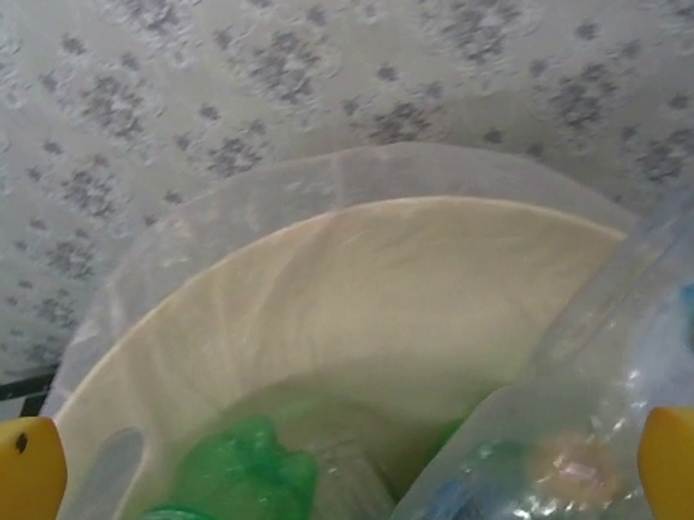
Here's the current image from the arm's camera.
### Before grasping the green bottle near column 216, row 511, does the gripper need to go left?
Yes.

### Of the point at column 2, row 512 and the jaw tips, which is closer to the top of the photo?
The jaw tips.

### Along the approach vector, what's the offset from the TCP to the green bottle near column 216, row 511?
About 0.089 m.

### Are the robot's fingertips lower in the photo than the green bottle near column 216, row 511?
No.

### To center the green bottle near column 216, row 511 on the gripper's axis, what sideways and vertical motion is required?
Left 0.051 m; down 0.130 m.

